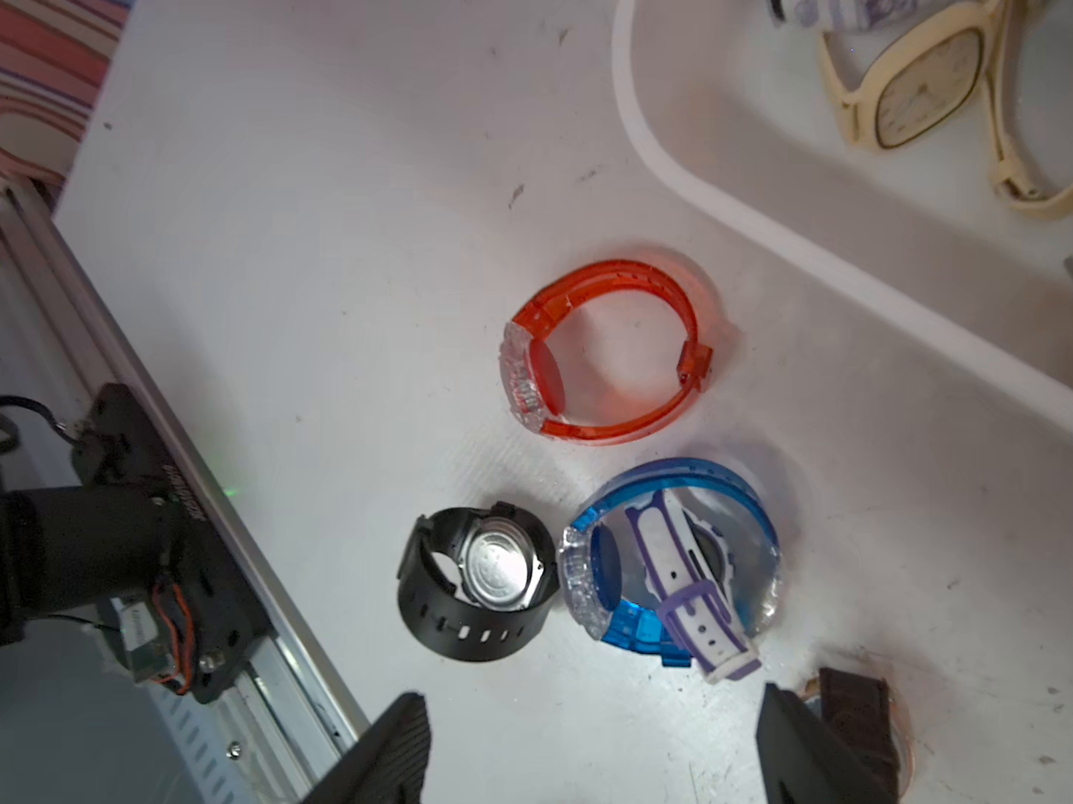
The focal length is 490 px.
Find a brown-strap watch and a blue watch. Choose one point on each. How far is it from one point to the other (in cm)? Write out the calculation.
Brown-strap watch: at (856, 708), depth ≈ 15.0 cm
Blue watch: at (629, 622), depth ≈ 17.4 cm
Difference in the image plane ≈ 7.0 cm
Depth difference = 17.4 - 15.0 = 2.4 cm
Distance = √(difference in the image plane² + depth difference²) = √(7.0² + 2.4²) = 7.4 cm
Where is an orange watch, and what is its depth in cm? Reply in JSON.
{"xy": [529, 373], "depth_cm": 17.7}
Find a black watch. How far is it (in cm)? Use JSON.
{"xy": [480, 583], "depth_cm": 19.6}
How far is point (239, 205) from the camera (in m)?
0.28
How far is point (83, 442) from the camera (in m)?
0.31
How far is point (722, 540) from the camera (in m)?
0.17
